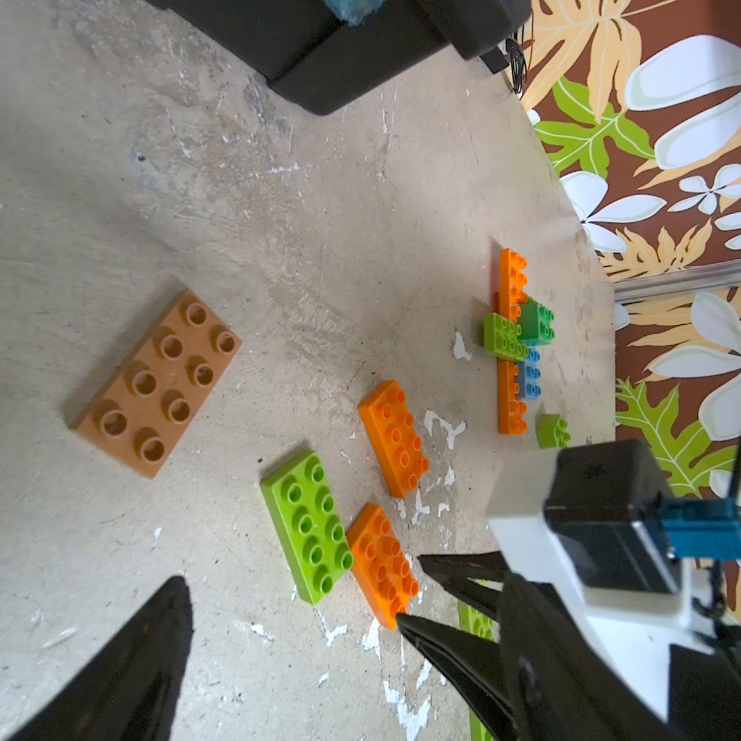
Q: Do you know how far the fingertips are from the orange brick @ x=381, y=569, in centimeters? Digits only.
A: 15.7
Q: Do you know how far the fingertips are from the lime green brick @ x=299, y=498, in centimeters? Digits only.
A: 10.3
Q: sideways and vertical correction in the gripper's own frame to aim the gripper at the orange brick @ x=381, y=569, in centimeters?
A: right: 1.9; down: 11.9
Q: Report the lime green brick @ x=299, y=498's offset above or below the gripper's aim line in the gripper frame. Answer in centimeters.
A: down: 5.3
